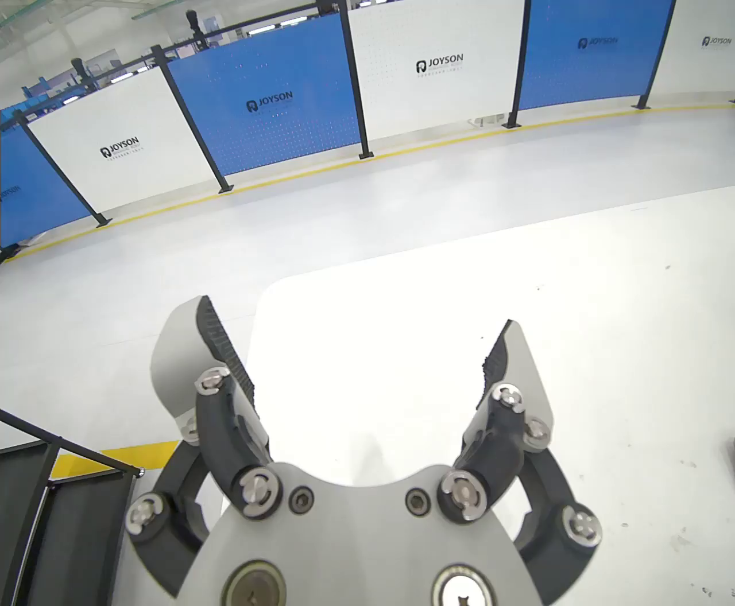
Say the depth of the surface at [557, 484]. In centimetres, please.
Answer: I'd estimate 7.5 centimetres.
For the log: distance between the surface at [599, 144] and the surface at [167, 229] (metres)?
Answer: The distance is about 3.484 metres.
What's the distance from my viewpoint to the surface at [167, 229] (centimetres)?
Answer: The depth is 215.3 centimetres.
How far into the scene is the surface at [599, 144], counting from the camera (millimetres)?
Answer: About 1990 millimetres from the camera.
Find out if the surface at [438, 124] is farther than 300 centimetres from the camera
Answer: Nope
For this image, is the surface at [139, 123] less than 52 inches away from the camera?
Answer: Nope
